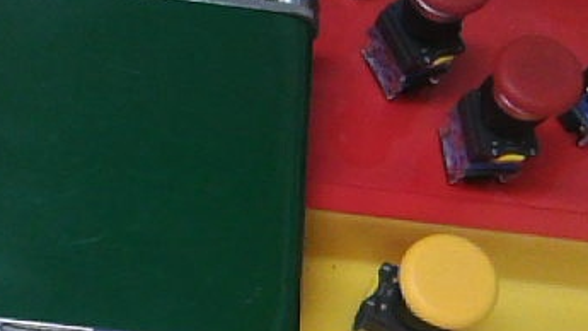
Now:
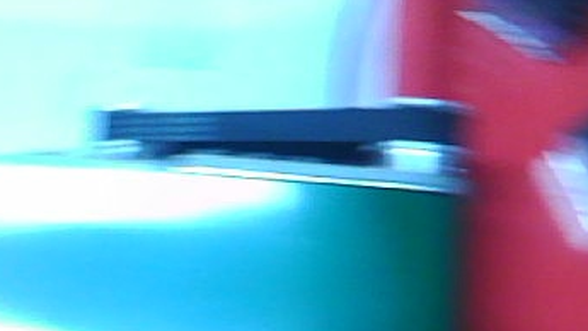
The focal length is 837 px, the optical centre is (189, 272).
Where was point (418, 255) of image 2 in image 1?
[282, 48]
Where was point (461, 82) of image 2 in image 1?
hidden
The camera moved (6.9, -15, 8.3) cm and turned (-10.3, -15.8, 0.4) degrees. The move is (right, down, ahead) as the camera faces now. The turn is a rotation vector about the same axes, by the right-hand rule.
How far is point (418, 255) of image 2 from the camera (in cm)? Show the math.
In image 1: (282, 48)
Lens distortion: small
With the camera's turn undone = (282, 48) rotated by (10.3, 15.8, -0.4) degrees = (544, -151)
Shift in y = -151 - 255 = -406 px
Pixels from centre = -151 - 272 = -423 px
Depth = (focal length · move down - pixels from centre · move ahead) / shift = (837 · (-15) - (-423) · 8.3) / (-406) = (-12555 - (-3510.9)) / (-406) = -9044.1 / (-406) = 22.3 cm
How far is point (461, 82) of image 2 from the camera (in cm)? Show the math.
In image 1: hidden, so can't triangulate
Depth ≈ 30.0 cm
